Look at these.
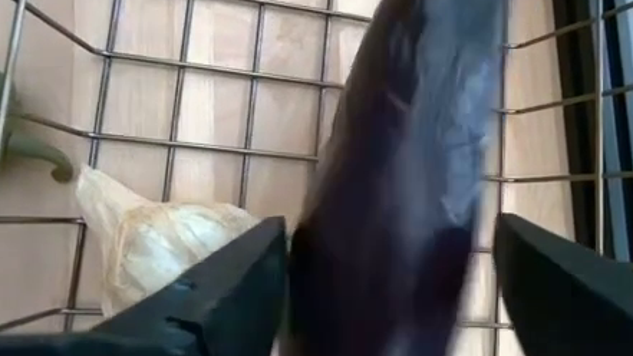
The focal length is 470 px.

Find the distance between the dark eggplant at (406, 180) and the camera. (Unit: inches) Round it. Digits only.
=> 3
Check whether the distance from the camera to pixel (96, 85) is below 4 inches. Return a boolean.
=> False
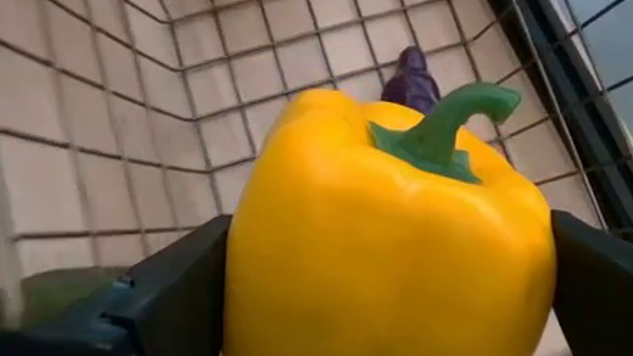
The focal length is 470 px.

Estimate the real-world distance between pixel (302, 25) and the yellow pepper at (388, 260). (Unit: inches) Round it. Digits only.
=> 8
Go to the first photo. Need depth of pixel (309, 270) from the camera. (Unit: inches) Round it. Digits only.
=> 4
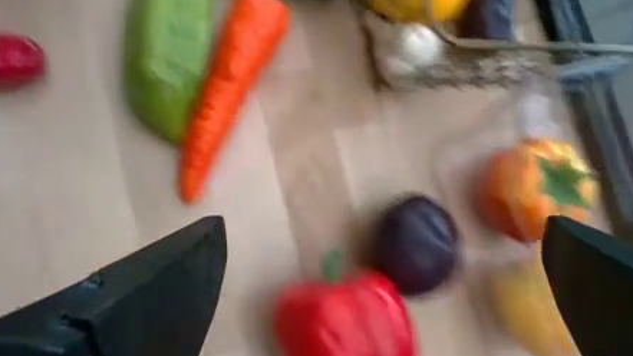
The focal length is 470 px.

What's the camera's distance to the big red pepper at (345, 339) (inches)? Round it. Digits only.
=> 9
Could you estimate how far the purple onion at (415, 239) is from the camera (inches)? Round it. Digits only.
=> 12
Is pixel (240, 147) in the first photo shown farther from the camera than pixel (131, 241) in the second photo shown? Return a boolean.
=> False
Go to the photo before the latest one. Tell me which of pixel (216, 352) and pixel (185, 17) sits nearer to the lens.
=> pixel (216, 352)
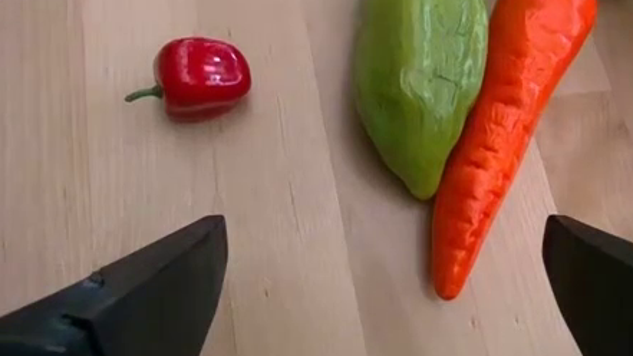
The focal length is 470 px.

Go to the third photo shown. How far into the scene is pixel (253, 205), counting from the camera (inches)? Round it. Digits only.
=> 12
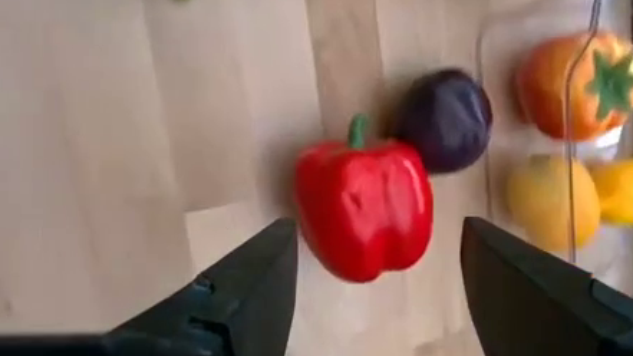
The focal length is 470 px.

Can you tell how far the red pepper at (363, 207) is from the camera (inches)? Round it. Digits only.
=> 9
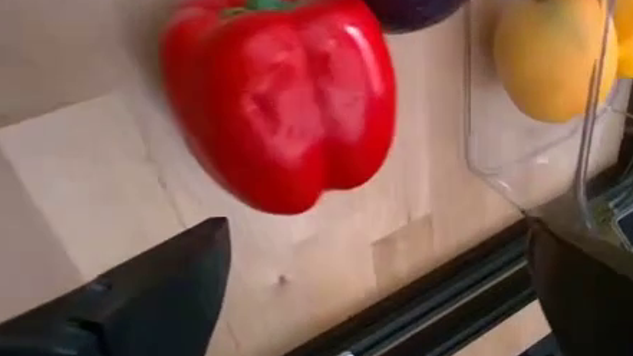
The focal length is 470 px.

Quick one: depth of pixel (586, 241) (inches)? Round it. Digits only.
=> 3
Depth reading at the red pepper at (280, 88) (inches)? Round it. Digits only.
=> 5
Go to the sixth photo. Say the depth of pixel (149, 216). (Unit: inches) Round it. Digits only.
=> 8
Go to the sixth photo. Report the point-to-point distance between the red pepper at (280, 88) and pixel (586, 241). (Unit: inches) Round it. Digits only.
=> 3
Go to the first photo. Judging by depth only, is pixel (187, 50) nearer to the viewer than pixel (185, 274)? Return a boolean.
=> False
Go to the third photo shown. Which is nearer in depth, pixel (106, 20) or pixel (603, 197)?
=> pixel (106, 20)
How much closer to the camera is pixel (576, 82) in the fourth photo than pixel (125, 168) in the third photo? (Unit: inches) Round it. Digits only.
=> 3
